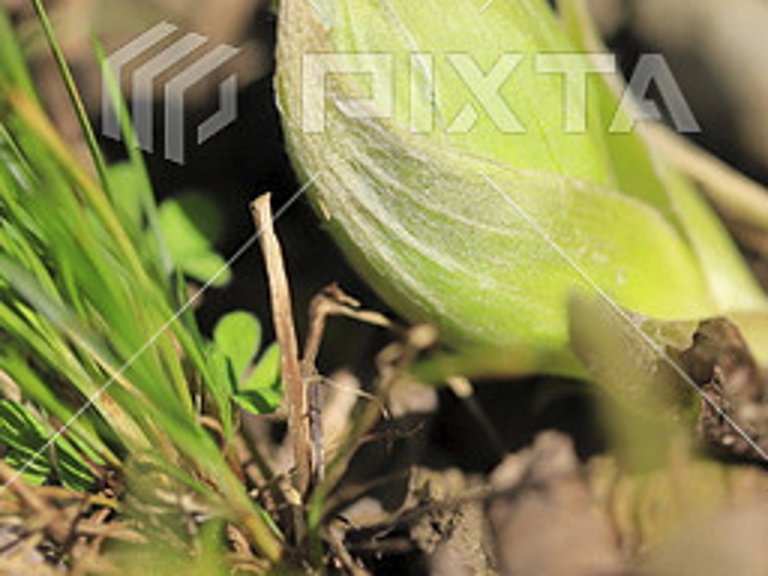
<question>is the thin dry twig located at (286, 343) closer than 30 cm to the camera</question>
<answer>Yep</answer>
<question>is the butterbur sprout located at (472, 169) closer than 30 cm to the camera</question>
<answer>Yep</answer>
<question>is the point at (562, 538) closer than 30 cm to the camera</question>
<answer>Yep</answer>
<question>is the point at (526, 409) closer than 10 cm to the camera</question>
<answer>Nope</answer>
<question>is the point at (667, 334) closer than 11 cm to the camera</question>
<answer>Nope</answer>
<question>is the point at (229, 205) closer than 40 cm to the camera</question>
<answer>Yep</answer>
